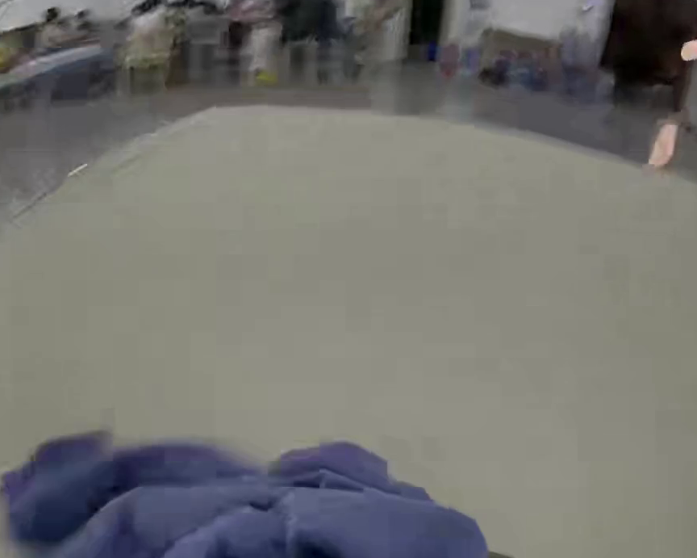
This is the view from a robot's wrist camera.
quick check: pixel (357, 128) or pixel (399, 32) closer to cam?
Answer: pixel (357, 128)
Would you say pixel (445, 258) sits under 30 cm away from the camera? (Y/N)
Answer: N
Is distance camera to pixel (595, 329) smaller than 100 cm? (Y/N)
Answer: Y
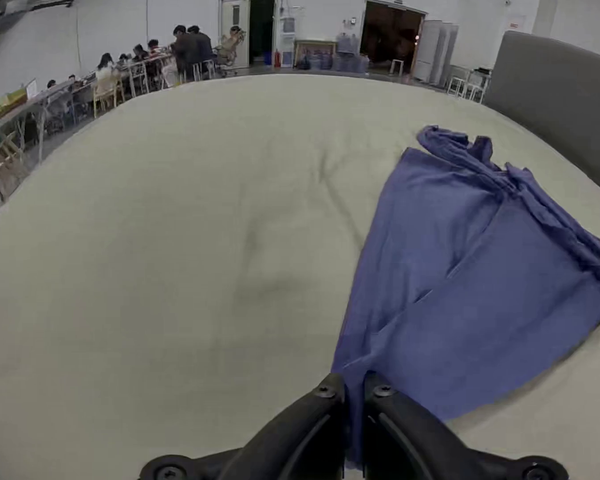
quick check: pixel (269, 412) or pixel (147, 201) closer to cam?
Answer: pixel (269, 412)
Would you say pixel (301, 117) sits under 110 cm away from the camera? (Y/N)
Answer: Y
Is distance camera to pixel (380, 63) smaller than 320 cm? (Y/N)
Answer: N
